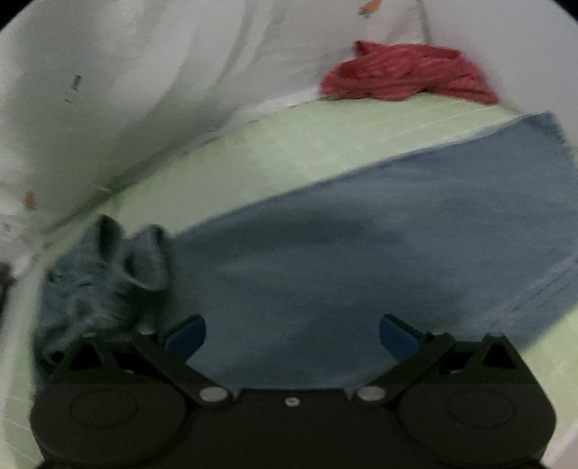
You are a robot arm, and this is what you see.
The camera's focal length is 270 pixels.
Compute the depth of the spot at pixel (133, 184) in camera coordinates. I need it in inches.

18.9

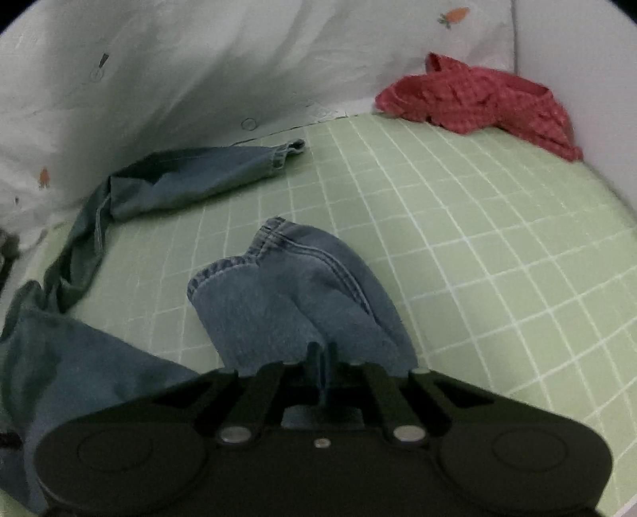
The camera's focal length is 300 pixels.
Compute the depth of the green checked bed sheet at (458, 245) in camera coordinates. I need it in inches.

9.6

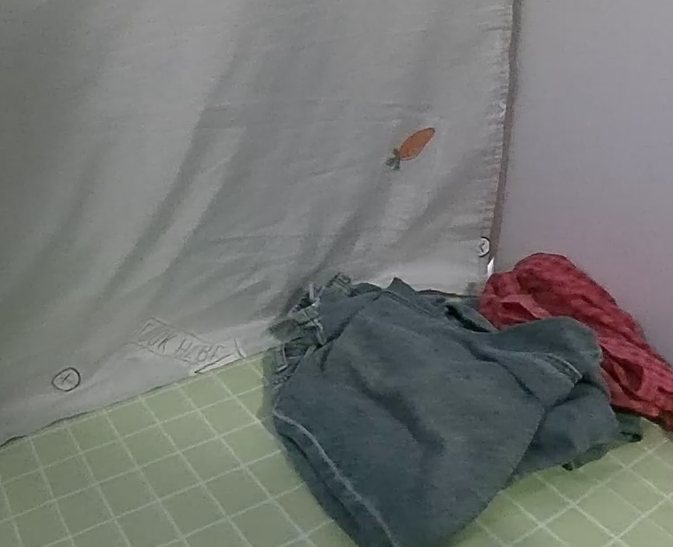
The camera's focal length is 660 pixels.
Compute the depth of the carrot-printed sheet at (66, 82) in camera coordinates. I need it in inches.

19.7

